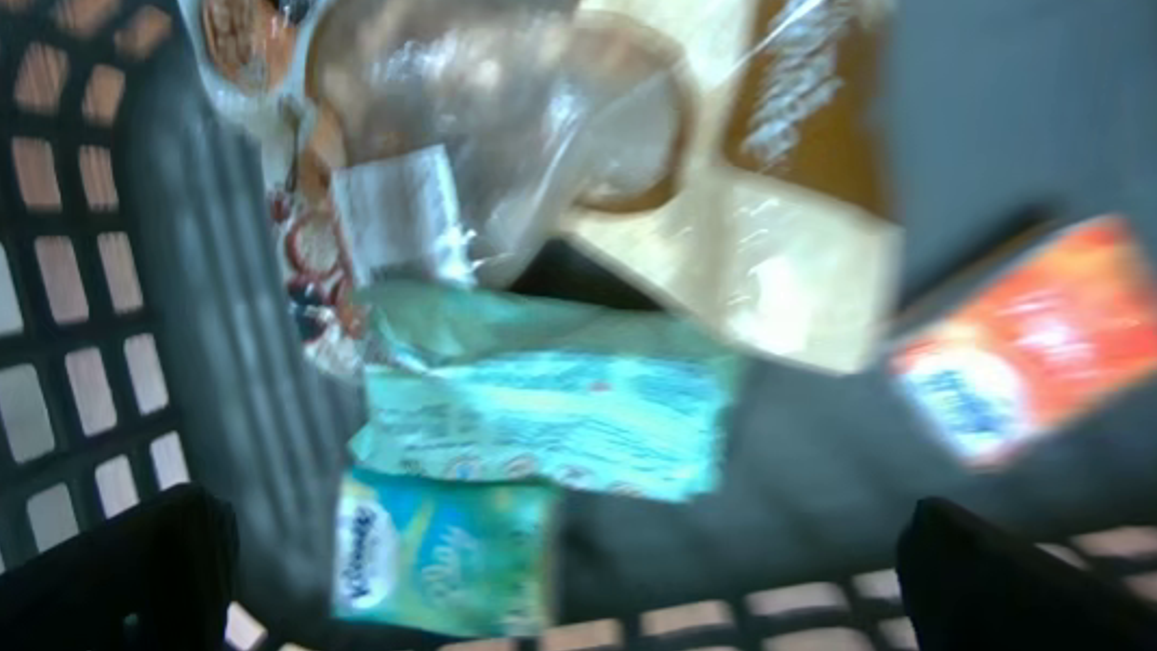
From the image, the width of the orange box is estimated at 2.2 inches.
The z-distance from the camera to the teal packet is 8.9 inches.
The real-world length of the orange box comes to approximately 3.5 inches.
As the crow flies, the orange box at column 1047, row 331 to the teal packet at column 541, row 399 is 6.5 inches.
